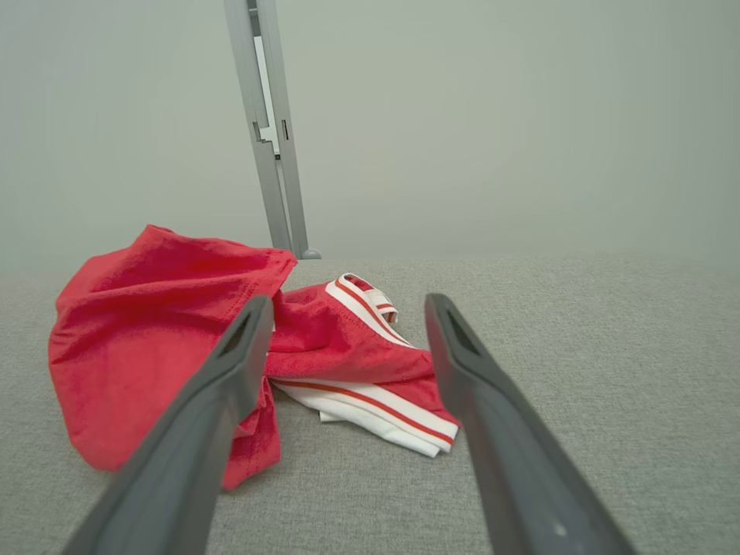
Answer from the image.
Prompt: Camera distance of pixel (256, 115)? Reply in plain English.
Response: Seen from the camera, pixel (256, 115) lies at a depth of 67.9 cm.

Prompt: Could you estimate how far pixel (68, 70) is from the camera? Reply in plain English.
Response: The camera sees pixel (68, 70) at a depth of 63.6 cm.

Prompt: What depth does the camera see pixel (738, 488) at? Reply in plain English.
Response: The photo places pixel (738, 488) at a depth of 20.8 cm.

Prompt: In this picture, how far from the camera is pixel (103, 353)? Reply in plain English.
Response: The scene depth at pixel (103, 353) is 22.6 cm.

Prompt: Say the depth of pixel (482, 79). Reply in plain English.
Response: The camera is separated from pixel (482, 79) by 64.9 cm.

